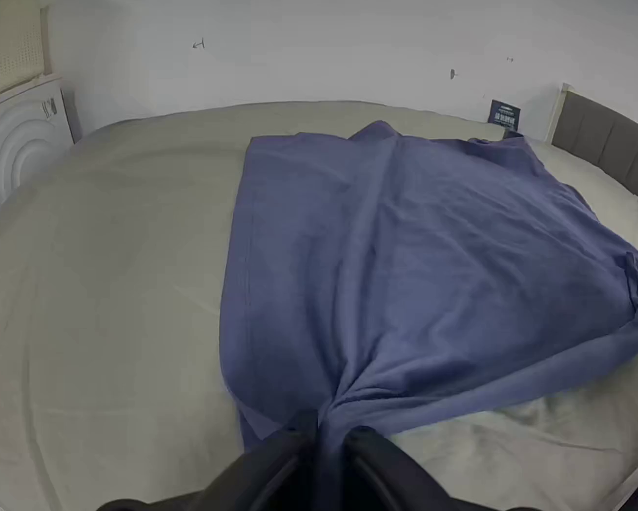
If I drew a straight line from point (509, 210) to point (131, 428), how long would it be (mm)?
401 mm
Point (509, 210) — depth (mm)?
277 mm
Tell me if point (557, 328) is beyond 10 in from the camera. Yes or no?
no
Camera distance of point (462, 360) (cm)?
14.1 cm
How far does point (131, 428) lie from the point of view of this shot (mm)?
113 mm
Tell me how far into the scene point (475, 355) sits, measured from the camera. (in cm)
14.3 cm
